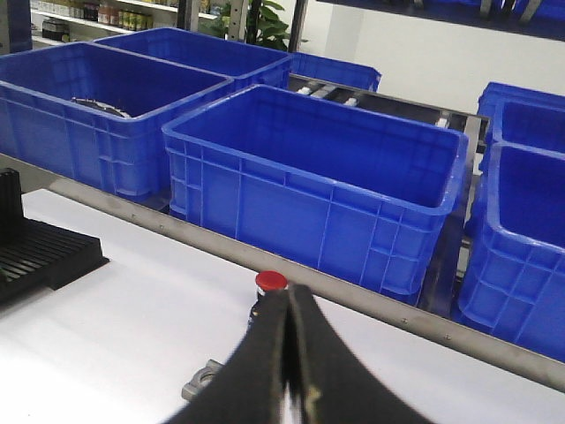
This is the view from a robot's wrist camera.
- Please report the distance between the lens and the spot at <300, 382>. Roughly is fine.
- 8 cm or so.
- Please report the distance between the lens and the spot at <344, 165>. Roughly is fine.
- 88 cm or so.
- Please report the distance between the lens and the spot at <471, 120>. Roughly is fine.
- 133 cm or so.
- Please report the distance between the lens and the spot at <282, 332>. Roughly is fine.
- 9 cm or so.
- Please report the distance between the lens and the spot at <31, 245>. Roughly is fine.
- 58 cm or so.
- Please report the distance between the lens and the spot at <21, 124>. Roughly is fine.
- 78 cm or so.
